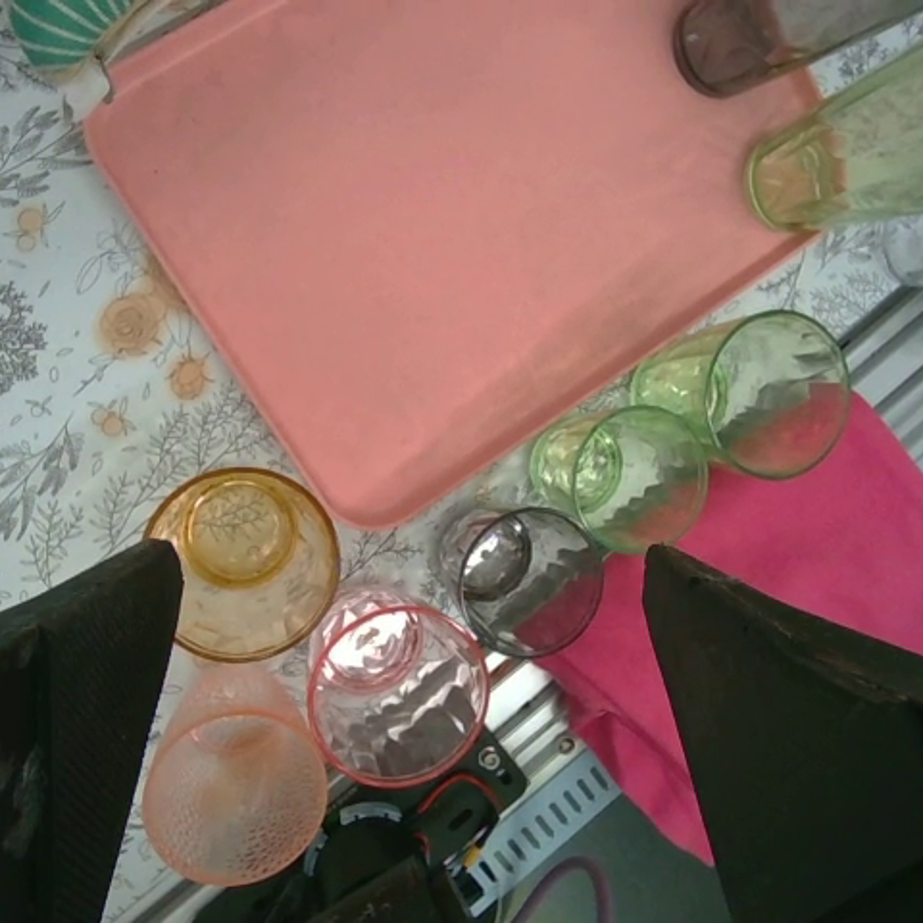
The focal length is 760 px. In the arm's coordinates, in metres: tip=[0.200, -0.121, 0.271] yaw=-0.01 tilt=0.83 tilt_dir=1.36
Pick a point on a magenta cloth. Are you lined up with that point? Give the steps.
Magenta cloth: at (856, 543)
Spot straight below the gripper: (308, 471)
Gap right in the image ≈ 0.320 m
Gap up in the image ≈ -0.046 m
Image right, in the arm's axes = (cos(yaw), sin(yaw)) = (cos(-0.01), sin(-0.01)) = (1.000, -0.010)
Image up, in the arm's axes = (-sin(yaw), cos(yaw)) = (0.010, 1.000)
Move = gap right · image right + gap up · image up = 0.320 · (1.000, -0.010) + (-0.046) · (0.010, 1.000) = (0.320, -0.049) m
Target = tip + move = (0.200, -0.121) + (0.320, -0.049) = (0.520, -0.170) m
Length of the move = √(0.320² + (-0.049)²) = 0.324 m
Lined up (within 0.02 m)? 0.324 ≥ 0.02, so no
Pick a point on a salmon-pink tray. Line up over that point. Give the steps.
Salmon-pink tray: at (433, 216)
Spot straight below the gripper: (308, 471)
Gap right in the image ≈ 0.070 m
Gap up in the image ≈ 0.138 m
Image right, in the arm's axes = (cos(yaw), sin(yaw)) = (cos(-0.01), sin(-0.01)) = (1.000, -0.010)
Image up, in the arm's axes = (-sin(yaw), cos(yaw)) = (0.010, 1.000)
Move = gap right · image right + gap up · image up = 0.070 · (1.000, -0.010) + 0.138 · (0.010, 1.000) = (0.071, 0.137) m
Target = tip + move = (0.200, -0.121) + (0.071, 0.137) = (0.271, 0.016) m
Length of the move = √(0.071² + 0.137²) = 0.154 m
Lined up before the move (within 0.02 m)? 0.154 ≥ 0.02, so no
